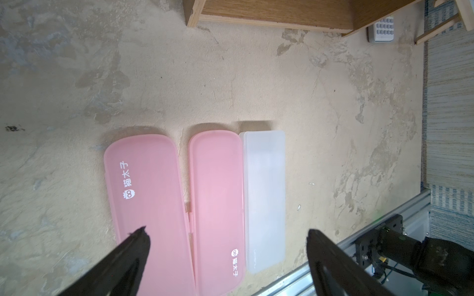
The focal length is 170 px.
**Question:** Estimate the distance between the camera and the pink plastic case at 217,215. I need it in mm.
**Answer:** Roughly 224 millimeters

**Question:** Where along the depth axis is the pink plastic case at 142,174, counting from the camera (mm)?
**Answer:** Roughly 182 millimeters

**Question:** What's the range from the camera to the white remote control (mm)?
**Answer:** Roughly 359 millimeters

